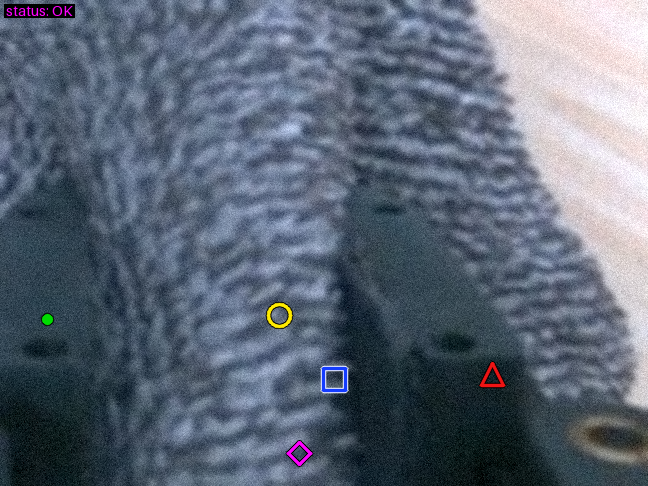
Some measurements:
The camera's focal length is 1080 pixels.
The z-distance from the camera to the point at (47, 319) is 6.8 centimetres.
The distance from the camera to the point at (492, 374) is 7.1 centimetres.
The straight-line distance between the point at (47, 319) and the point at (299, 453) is 2.0 centimetres.
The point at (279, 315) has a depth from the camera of 7.8 centimetres.
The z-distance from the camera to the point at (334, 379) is 7.8 centimetres.
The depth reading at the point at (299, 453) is 7.6 centimetres.
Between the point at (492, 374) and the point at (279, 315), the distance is 1.6 centimetres.
